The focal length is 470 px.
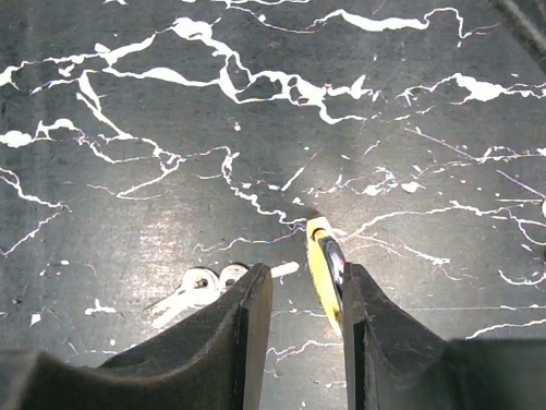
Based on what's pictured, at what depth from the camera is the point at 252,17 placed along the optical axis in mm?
263

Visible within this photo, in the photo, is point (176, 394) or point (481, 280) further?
point (481, 280)

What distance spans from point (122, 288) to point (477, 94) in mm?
226

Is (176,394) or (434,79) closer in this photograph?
(176,394)

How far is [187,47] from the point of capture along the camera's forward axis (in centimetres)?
26.5

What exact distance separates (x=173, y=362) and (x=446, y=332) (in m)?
0.221

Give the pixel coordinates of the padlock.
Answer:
(323, 267)

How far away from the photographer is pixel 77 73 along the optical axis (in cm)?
26.8

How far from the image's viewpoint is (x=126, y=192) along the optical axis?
0.268m

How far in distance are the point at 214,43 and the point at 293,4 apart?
0.048 meters

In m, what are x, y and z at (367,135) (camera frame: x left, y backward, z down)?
(-0.053, -0.261, -0.039)

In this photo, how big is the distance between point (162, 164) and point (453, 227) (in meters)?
0.166

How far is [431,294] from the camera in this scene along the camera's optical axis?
261 millimetres

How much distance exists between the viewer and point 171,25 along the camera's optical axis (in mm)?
265

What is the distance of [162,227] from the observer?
0.878 feet

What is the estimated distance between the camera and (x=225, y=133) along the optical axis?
265 millimetres

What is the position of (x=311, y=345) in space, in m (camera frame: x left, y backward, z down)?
(-0.022, -0.265, 0.079)

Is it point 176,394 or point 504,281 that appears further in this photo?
point 504,281
